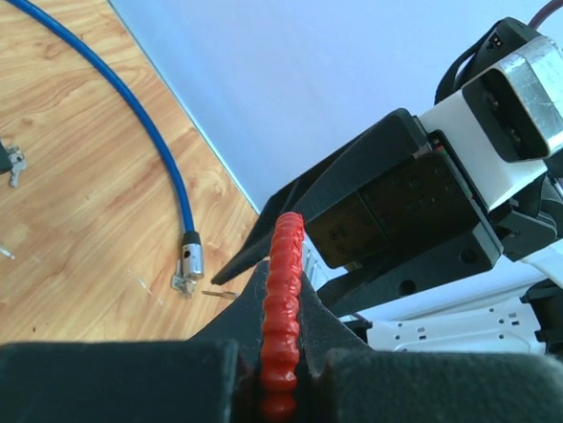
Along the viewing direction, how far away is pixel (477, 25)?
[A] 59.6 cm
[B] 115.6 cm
[A]
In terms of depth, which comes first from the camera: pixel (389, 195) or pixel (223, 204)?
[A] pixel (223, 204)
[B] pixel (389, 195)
[B]
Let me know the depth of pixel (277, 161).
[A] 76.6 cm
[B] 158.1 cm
[A]
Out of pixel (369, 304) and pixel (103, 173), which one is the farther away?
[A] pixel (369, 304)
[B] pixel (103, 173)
[B]
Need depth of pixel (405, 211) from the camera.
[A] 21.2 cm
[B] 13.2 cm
[A]
